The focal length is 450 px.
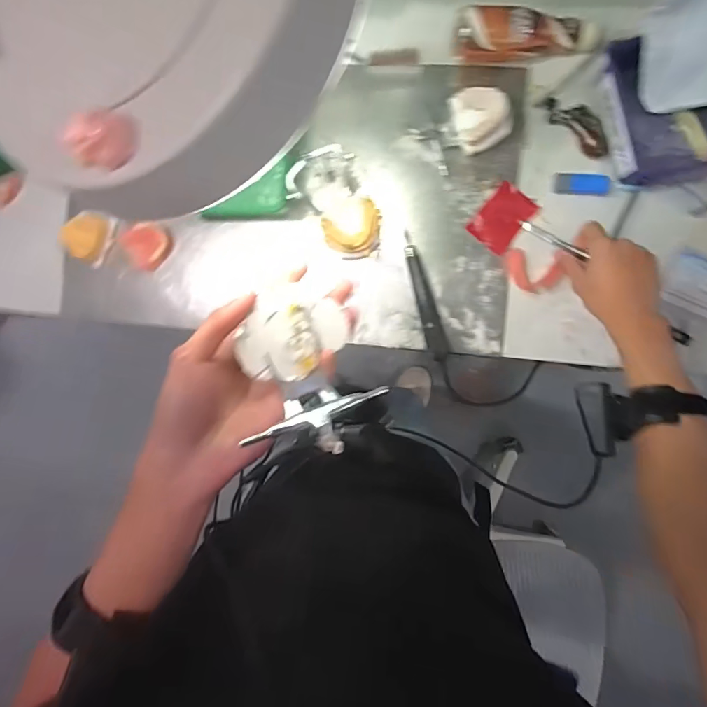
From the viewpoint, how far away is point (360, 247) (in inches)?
21.71

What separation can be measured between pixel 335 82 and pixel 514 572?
3.039 ft

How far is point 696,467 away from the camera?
37.1 centimetres

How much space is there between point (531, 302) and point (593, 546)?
3.066 feet

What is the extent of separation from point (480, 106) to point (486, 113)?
1.2 cm

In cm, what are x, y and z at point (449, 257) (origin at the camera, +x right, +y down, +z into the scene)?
(12.3, -12.6, 58.0)

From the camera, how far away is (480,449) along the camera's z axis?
1357mm

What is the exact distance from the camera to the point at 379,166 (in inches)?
23.00

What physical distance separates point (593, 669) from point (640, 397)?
2.292 feet

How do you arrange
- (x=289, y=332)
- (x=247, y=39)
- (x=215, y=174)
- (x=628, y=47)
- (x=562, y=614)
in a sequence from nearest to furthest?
(x=247, y=39)
(x=215, y=174)
(x=289, y=332)
(x=628, y=47)
(x=562, y=614)

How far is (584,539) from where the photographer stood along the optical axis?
4.050ft

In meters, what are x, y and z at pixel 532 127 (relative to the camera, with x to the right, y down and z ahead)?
(0.225, -0.286, 0.555)

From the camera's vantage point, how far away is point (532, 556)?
0.933m

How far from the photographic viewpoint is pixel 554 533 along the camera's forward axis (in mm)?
1304

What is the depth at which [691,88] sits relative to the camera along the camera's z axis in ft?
1.630

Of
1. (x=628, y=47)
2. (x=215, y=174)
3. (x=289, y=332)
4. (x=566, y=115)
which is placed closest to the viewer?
(x=215, y=174)

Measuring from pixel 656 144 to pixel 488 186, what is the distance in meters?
0.201

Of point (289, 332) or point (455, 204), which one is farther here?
point (455, 204)

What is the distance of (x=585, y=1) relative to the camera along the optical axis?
1.841 ft

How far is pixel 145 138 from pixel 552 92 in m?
0.540

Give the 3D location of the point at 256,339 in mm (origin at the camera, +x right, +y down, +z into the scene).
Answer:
(-62, -10, 292)

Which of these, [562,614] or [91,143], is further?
[562,614]

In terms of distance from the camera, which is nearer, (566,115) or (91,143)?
(91,143)
